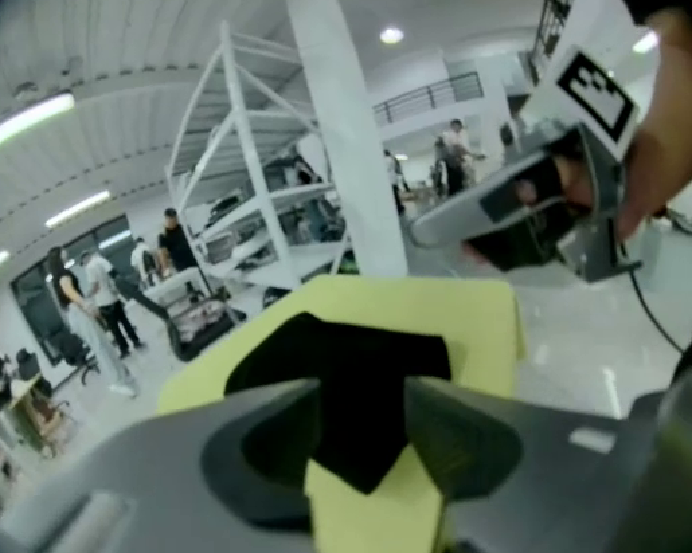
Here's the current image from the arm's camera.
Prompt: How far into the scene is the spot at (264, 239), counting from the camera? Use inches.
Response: I'd estimate 55.8 inches.

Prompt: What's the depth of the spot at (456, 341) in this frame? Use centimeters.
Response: Its depth is about 29.2 centimeters.

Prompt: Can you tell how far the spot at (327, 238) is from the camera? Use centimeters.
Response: Around 176.3 centimeters.

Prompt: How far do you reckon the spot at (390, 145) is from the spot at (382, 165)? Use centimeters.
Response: Just about 615.4 centimeters.

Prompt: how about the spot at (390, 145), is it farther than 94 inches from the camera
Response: yes

